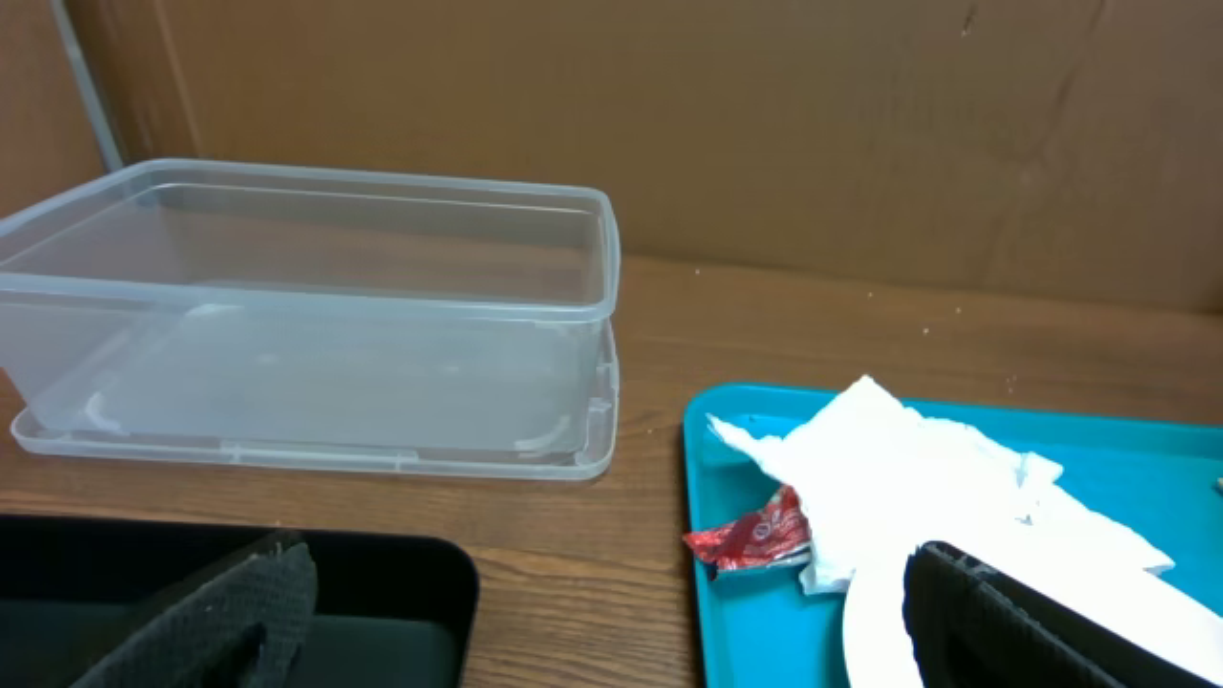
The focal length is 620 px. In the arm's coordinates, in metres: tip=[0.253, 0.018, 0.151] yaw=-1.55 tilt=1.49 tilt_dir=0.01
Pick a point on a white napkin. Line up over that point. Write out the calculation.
White napkin: at (899, 474)
Spot straight below the gripper: below the image
Gap right in the image ≈ 0.167 m
Gap up in the image ≈ 0.188 m
Image right, in the arm's axes = (cos(yaw), sin(yaw)) = (cos(-1.55), sin(-1.55)) = (0.021, -1.000)
Image up, in the arm's axes = (-sin(yaw), cos(yaw)) = (1.000, 0.021)
Move = gap right · image right + gap up · image up = 0.167 · (0.021, -1.000) + 0.188 · (1.000, 0.021) = (0.192, -0.163) m
Target = tip + move = (0.253, 0.018) + (0.192, -0.163) = (0.445, -0.145) m
Distance to move = √(0.192² + (-0.163)²) = 0.252 m
Lined up already (within 0.02 m)? 0.252 ≥ 0.02, so no
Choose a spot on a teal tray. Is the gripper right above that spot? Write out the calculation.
Teal tray: at (1143, 467)
Spot straight below the gripper: below the image
Gap right in the image ≈ 0.350 m
Gap up in the image ≈ 0.231 m
Image right, in the arm's axes = (cos(yaw), sin(yaw)) = (cos(-1.55), sin(-1.55)) = (0.021, -1.000)
Image up, in the arm's axes = (-sin(yaw), cos(yaw)) = (1.000, 0.021)
Move = gap right · image right + gap up · image up = 0.350 · (0.021, -1.000) + 0.231 · (1.000, 0.021) = (0.238, -0.345) m
Target = tip + move = (0.253, 0.018) + (0.238, -0.345) = (0.491, -0.327) m
Distance to move = √(0.238² + (-0.345)²) = 0.419 m
Lined up (within 0.02 m)? 0.419 ≥ 0.02, so no
